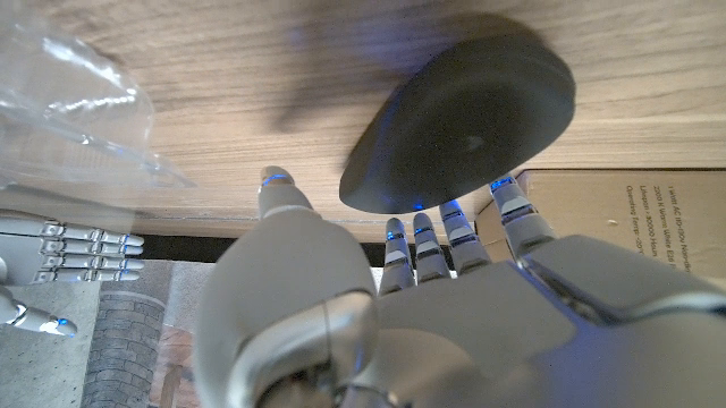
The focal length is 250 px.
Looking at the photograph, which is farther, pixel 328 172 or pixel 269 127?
pixel 328 172

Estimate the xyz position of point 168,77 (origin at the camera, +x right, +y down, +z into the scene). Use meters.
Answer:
(-0.096, -0.063, 0.123)

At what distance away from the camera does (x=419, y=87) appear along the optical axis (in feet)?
0.32

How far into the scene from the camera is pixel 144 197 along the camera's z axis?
0.35 m

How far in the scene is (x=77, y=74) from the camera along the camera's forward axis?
113 mm

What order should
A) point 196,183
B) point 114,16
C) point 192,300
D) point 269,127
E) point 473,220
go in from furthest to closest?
point 192,300 > point 473,220 > point 196,183 > point 269,127 > point 114,16

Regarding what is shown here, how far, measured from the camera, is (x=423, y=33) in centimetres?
9.2

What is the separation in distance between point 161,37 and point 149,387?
87.1 centimetres

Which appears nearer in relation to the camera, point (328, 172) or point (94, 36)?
point (94, 36)

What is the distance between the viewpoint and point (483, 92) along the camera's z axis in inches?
3.50

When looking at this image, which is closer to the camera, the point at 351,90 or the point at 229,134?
the point at 351,90

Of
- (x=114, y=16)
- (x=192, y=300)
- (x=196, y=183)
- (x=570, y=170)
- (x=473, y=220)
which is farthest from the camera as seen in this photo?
(x=192, y=300)

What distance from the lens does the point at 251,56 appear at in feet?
0.35

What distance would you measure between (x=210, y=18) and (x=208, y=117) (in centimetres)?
7.3

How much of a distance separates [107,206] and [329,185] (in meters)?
0.45

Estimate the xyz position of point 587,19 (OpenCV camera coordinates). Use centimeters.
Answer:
(7.3, -6.0, 8.3)

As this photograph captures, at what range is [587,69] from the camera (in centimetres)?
10.1

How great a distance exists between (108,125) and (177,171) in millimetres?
112

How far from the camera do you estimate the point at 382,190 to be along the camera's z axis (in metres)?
0.15

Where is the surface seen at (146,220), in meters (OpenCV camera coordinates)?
(-0.478, 0.008, 0.553)

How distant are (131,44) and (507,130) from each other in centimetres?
16.1

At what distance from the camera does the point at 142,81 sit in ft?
0.42
